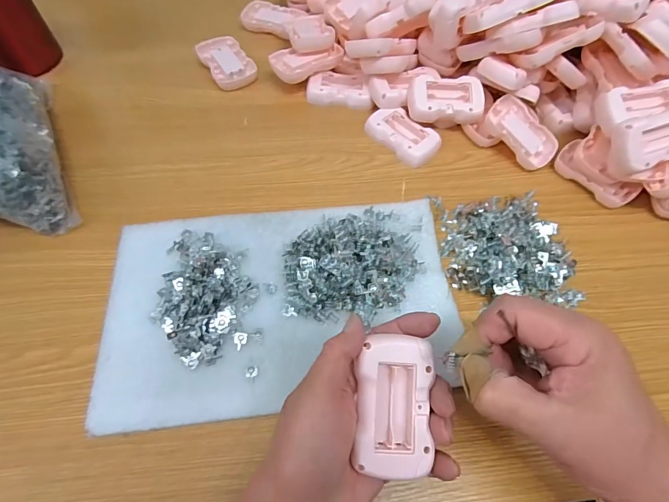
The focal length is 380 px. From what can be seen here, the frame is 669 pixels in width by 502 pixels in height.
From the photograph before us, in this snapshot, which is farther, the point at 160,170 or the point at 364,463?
the point at 160,170

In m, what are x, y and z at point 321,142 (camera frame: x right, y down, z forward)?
(-0.015, -0.130, 0.456)

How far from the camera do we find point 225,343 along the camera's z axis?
0.319 metres

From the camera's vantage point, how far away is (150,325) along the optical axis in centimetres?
32.3

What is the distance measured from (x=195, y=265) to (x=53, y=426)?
0.525 ft

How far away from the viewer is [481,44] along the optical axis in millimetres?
435

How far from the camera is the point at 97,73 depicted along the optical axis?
50.3 cm

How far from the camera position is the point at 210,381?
304 millimetres

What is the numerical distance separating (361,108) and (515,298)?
0.347 meters

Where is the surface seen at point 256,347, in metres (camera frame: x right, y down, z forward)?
(-0.066, 0.081, 0.320)

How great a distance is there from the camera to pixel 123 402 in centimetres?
29.6

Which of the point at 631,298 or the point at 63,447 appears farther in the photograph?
the point at 631,298

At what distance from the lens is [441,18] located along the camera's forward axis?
16.59 inches

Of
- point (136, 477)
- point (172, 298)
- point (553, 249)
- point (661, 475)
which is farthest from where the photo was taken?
point (553, 249)

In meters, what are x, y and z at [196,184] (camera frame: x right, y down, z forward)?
(-0.149, -0.071, 0.412)

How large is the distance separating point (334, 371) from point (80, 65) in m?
0.554

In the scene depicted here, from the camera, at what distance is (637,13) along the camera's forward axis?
1.327ft

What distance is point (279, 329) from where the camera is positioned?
0.329 metres

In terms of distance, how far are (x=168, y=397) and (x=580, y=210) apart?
454 mm

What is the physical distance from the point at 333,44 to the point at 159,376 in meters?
0.431

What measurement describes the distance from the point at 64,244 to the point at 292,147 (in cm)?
25.5

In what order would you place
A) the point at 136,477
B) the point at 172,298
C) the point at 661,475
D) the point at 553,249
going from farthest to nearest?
the point at 553,249, the point at 172,298, the point at 136,477, the point at 661,475

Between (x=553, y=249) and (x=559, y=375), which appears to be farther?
(x=553, y=249)
